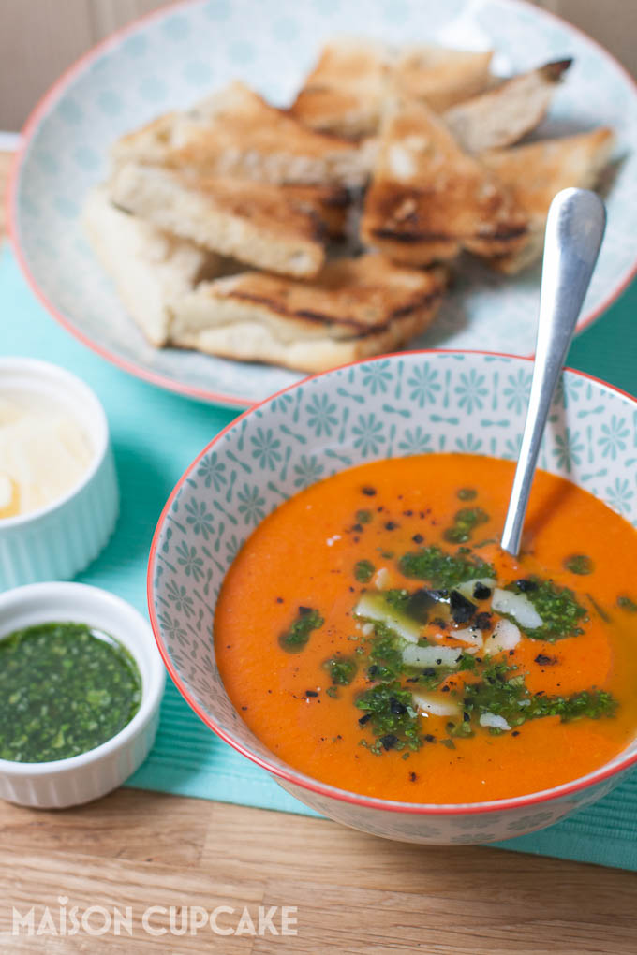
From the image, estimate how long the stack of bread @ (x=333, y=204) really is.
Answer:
0.207 m
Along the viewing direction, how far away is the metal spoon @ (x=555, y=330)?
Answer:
0.451 m
